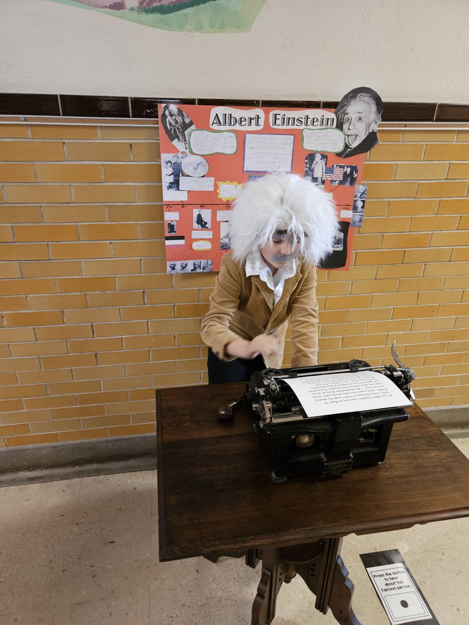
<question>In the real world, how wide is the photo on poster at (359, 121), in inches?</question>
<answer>5 in</answer>
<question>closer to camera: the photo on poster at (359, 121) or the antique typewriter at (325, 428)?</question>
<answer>The antique typewriter</answer>
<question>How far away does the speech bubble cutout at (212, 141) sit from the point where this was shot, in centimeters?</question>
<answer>154 cm</answer>
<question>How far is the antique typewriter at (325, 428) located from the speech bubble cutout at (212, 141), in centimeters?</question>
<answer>95 cm</answer>
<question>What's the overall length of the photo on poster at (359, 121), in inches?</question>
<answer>9 in</answer>
